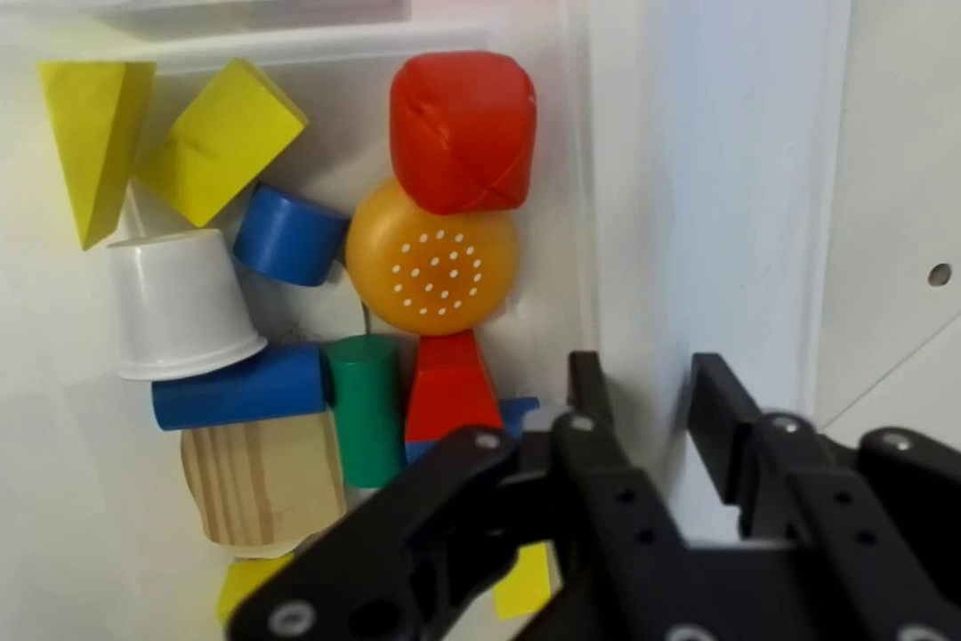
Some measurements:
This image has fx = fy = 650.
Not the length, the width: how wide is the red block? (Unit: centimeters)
5.0 cm
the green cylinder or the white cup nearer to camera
The white cup
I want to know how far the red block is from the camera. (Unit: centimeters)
21.0 cm
